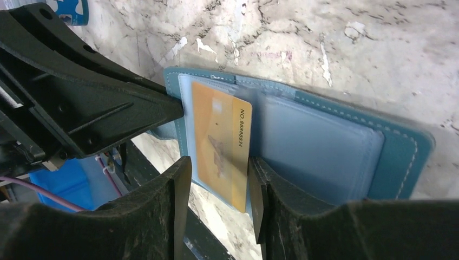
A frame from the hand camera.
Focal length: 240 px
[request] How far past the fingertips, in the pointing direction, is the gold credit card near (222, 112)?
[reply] 0.021 meters
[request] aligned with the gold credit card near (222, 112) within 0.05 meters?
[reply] Yes
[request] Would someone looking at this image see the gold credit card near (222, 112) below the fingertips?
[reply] No
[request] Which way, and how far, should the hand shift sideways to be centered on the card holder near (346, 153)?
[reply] 0.059 meters to the right
